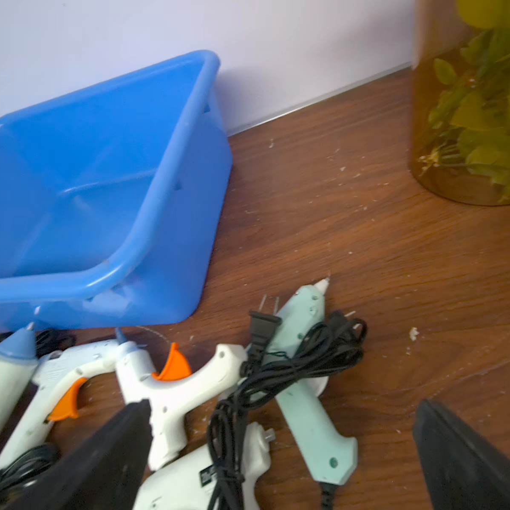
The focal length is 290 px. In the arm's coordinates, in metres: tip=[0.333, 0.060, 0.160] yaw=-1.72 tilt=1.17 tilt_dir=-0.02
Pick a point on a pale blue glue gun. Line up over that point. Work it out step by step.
Pale blue glue gun: pixel (328, 450)
Going straight down, the gripper lands at: (334, 464)
Error right in the picture ≈ -0.002 m
Error up in the picture ≈ 0.007 m
Picture right, in the arm's axes = (cos(yaw), sin(yaw)) = (cos(-1.72), sin(-1.72)) = (-0.149, -0.989)
Picture up, in the arm's axes = (-sin(yaw), cos(yaw)) = (0.989, -0.149)
Move = error right · picture right + error up · picture up = -0.002 · (-0.149, -0.989) + 0.007 · (0.989, -0.149) = (0.007, 0.001) m
Target = tip + move = (0.333, 0.060) + (0.007, 0.001) = (0.340, 0.061) m
Distance to move = √(0.007² + 0.001²) = 0.007 m
Already lined up (within 0.02 m)? 0.007 < 0.02, so yes
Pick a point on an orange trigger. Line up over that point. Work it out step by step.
Orange trigger: pixel (178, 369)
Going straight down, the gripper lands at: (334, 464)
Error right in the picture ≈ -0.122 m
Error up in the picture ≈ 0.064 m
Picture right, in the arm's axes = (cos(yaw), sin(yaw)) = (cos(-1.72), sin(-1.72)) = (-0.149, -0.989)
Picture up, in the arm's axes = (-sin(yaw), cos(yaw)) = (0.989, -0.149)
Move = error right · picture right + error up · picture up = -0.122 · (-0.149, -0.989) + 0.064 · (0.989, -0.149) = (0.081, 0.111) m
Target = tip + move = (0.333, 0.060) + (0.081, 0.111) = (0.414, 0.171) m
Distance to move = √(0.081² + 0.111²) = 0.137 m
Already lined up (within 0.02 m)? 0.137 ≥ 0.02, so no
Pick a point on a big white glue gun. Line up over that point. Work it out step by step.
Big white glue gun: pixel (178, 487)
Going straight down, the gripper lands at: (334, 464)
Error right in the picture ≈ -0.110 m
Error up in the picture ≈ -0.010 m
Picture right, in the arm's axes = (cos(yaw), sin(yaw)) = (cos(-1.72), sin(-1.72)) = (-0.149, -0.989)
Picture up, in the arm's axes = (-sin(yaw), cos(yaw)) = (0.989, -0.149)
Move = error right · picture right + error up · picture up = -0.110 · (-0.149, -0.989) + (-0.010) · (0.989, -0.149) = (0.006, 0.110) m
Target = tip + move = (0.333, 0.060) + (0.006, 0.110) = (0.339, 0.170) m
Distance to move = √(0.006² + 0.110²) = 0.110 m
Already lined up (within 0.02 m)? 0.110 ≥ 0.02, so no
